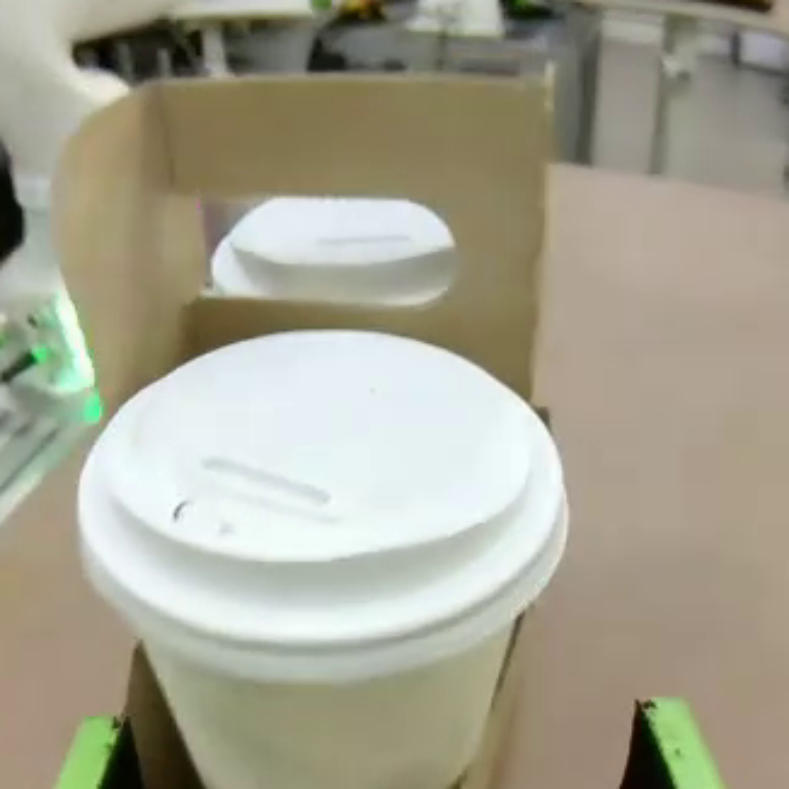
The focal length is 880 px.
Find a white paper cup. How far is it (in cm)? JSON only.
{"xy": [323, 514], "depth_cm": 13.4}
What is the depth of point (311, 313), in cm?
19.7
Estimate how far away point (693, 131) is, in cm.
335.8
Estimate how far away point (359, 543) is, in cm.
12.9
